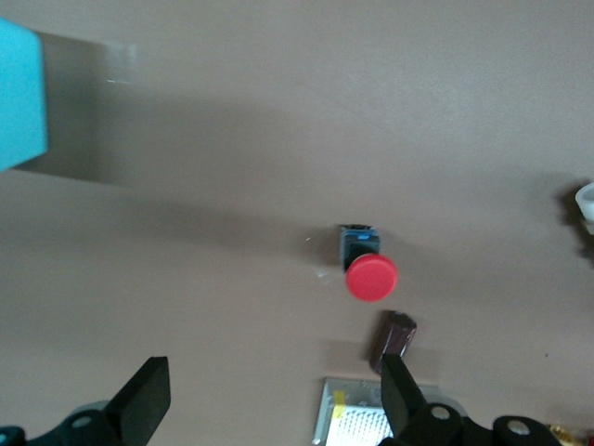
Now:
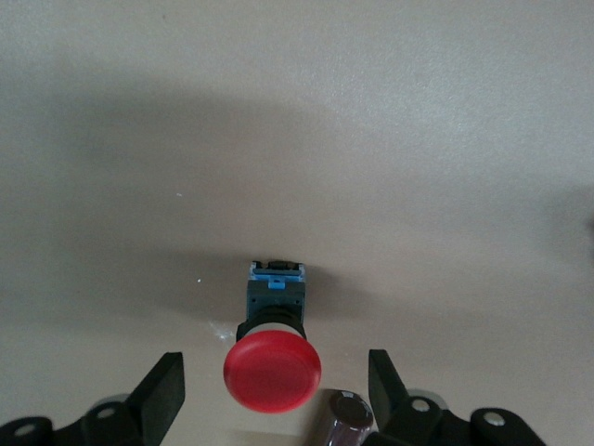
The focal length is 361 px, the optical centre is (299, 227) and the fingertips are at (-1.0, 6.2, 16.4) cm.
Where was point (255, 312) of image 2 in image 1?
[353, 252]
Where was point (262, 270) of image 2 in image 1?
[350, 230]
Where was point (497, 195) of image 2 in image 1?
[493, 180]
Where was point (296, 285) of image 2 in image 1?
[374, 237]
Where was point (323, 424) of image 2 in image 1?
[384, 330]
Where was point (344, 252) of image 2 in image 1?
[397, 218]
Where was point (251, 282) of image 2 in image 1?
[347, 236]
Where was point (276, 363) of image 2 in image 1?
[376, 270]
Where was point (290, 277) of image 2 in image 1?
[369, 233]
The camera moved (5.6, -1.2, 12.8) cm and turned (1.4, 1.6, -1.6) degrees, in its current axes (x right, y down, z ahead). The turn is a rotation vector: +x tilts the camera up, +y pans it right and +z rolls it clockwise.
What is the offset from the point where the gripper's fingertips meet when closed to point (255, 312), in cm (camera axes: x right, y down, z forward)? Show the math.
Same point in image 1: (353, 252)
Lens distortion: small
Corrected for the turn = (353, 252) rotated by (-1.4, -1.6, 1.6) degrees = (342, 262)
Shift in x = 342 − 255 = 87 px
Pixels from centre = 342 − 299 = 43 px
Depth = (focal length × move right − pixels from centre × move ahead) ÷ shift = (361 × 5.6 − 43 × 12.8) ÷ 87 = (2021.6 − 550.4) ÷ 87 = 1471.2 ÷ 87 = 16.9 cm
Right of the camera = (x − centre x) × depth ÷ focal length = (255 − 299) × 16.9 ÷ 361 = -2.1 cm
Down from the camera = (y − centre y) × depth ÷ focal length = (312 − 227) × 16.9 ÷ 361 = 4.0 cm
Offset = (right, down, depth) − fingertips = (-2.1, 4.0, 16.9) − (-1.0, 6.2, 16.4) = (-1.1, -2.2, 0.5) cm
Between the fingers? no
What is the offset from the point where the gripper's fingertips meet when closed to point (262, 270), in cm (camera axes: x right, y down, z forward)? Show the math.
Same point in image 1: (350, 230)
Lens distortion: small
Corrected for the turn = (350, 230) rotated by (-1.4, -1.6, 1.6) degrees = (340, 240)
Shift in x = 340 − 262 = 78 px
Pixels from centre = 340 − 299 = 41 px
Depth = (focal length × move right − pixels from centre × move ahead) ÷ shift = (361 × 5.6 − 41 × 12.8) ÷ 78 = (2021.6 − 524.8) ÷ 78 = 1496.8 ÷ 78 = 19.2 cm
Right of the camera = (x − centre x) × depth ÷ focal length = (262 − 299) × 19.2 ÷ 361 = -2.0 cm
Down from the camera = (y − centre y) × depth ÷ focal length = (270 − 227) × 19.2 ÷ 361 = 2.3 cm
Offset = (right, down, depth) − fingertips = (-2.0, 2.3, 19.2) − (-1.0, 6.2, 16.4) = (-1.0, -3.9, 2.8) cm
Between the fingers? no
